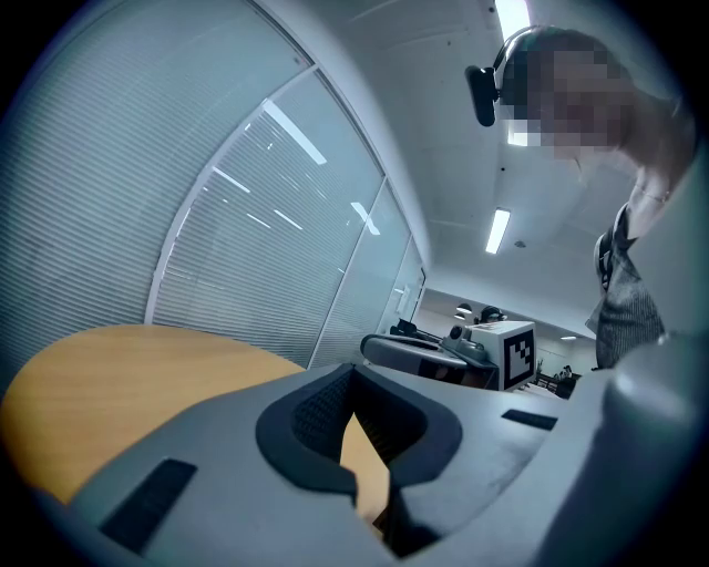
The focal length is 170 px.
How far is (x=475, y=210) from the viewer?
8.188ft

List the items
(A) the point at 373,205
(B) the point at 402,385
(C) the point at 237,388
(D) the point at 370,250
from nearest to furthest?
(B) the point at 402,385
(C) the point at 237,388
(A) the point at 373,205
(D) the point at 370,250

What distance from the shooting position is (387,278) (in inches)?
80.69

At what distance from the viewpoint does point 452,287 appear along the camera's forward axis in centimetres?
378.6

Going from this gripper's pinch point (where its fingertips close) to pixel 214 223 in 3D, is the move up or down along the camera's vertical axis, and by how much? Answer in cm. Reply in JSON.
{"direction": "up", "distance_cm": 31.5}

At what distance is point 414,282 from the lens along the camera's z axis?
3145 millimetres

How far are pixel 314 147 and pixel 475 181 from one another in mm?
2475

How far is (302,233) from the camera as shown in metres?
0.953

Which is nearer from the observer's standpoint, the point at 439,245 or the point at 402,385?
the point at 402,385

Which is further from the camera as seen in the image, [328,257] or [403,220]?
[403,220]

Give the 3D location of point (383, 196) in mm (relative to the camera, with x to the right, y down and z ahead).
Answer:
(287, -860, 1521)

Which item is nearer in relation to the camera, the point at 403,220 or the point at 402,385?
the point at 402,385

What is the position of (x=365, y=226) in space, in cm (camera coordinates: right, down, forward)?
(9.1, -50.4, 141.7)

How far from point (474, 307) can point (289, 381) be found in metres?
5.113

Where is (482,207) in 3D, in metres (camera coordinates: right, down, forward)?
(2.213, -1.324, 2.335)

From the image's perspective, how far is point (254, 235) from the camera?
0.732 meters

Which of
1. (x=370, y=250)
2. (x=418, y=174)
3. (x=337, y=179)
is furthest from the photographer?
(x=418, y=174)

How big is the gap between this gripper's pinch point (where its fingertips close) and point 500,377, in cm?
13.8

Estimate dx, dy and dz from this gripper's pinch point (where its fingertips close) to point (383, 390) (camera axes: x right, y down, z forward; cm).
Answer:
(0.6, -0.1, -3.6)

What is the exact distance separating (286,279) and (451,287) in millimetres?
3991

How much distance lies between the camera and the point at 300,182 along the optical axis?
83.7 cm

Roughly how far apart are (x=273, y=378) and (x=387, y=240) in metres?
1.648

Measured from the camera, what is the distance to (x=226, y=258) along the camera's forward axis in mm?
655

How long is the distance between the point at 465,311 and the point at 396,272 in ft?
11.456

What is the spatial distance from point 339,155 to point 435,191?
2.370m

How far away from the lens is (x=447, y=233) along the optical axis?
11.416ft

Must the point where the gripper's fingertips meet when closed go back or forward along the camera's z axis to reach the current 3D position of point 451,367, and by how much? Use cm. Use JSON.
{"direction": "forward", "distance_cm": 2.7}
